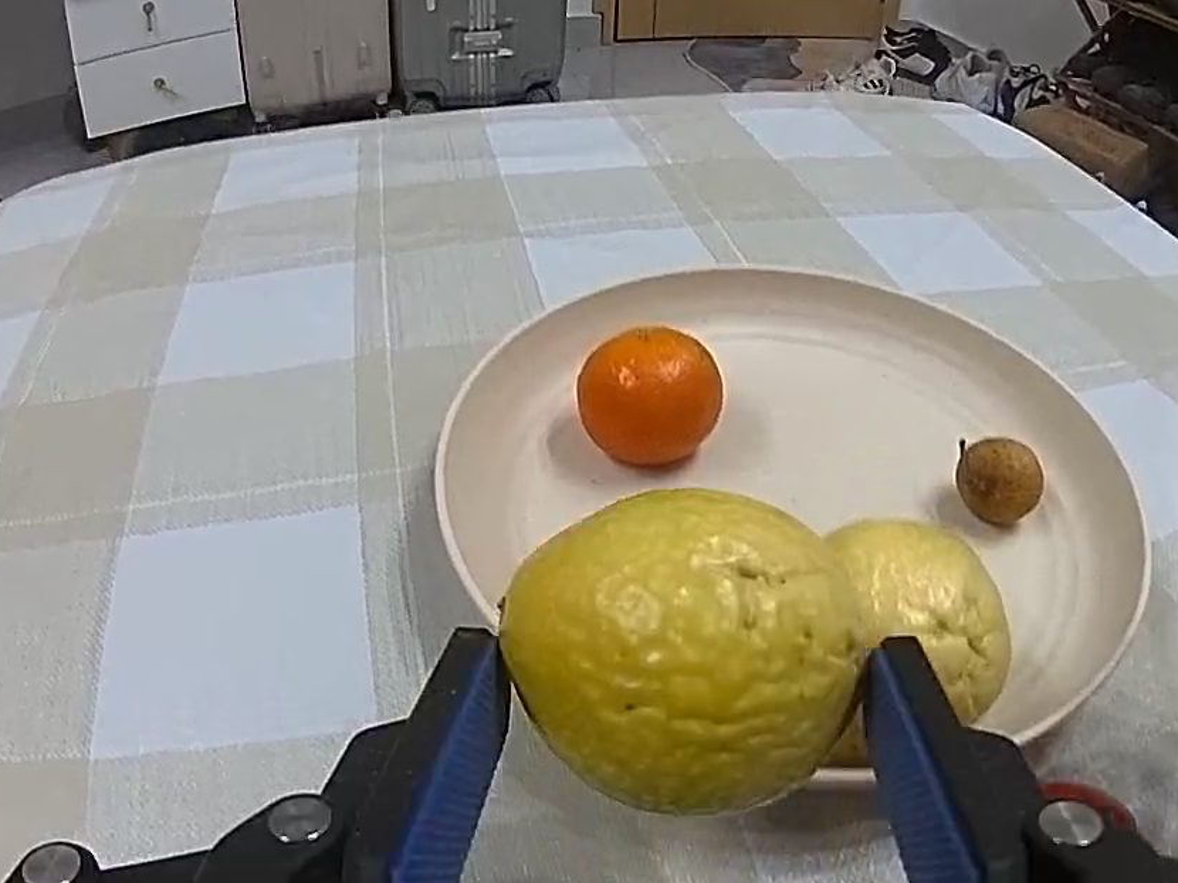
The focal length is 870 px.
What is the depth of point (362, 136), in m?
0.517
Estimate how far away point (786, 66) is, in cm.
269.4
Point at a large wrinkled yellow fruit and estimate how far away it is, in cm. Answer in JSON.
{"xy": [687, 639], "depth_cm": 11.2}
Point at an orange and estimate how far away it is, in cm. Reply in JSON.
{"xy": [647, 396], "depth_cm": 27.7}
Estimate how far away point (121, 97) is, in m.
1.528
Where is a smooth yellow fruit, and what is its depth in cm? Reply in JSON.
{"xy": [916, 575], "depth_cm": 18.8}
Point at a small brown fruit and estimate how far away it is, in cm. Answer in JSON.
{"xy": [1002, 479], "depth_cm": 27.1}
